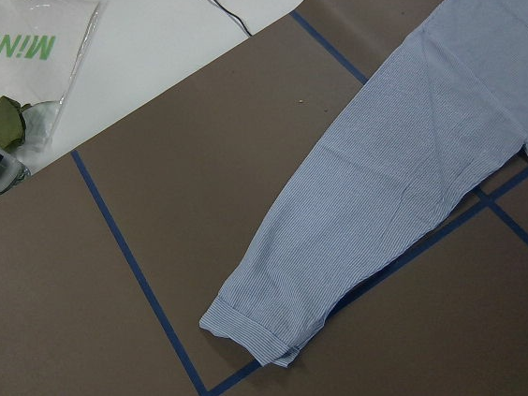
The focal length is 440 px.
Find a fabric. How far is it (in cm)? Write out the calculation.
Pixel: (443, 112)
Opposite edges: (336, 118), (438, 224)
Span in pixels = √((438 − 336)² + (224 − 118)²) = 147 px
Real span ≈ 18.9 cm
Depth = focal length × real span ÷ span in pixels = 440 × 18.9 ÷ 147 = 56.6 cm
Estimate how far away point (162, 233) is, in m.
0.575
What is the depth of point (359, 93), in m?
0.604
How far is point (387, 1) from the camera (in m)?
0.658
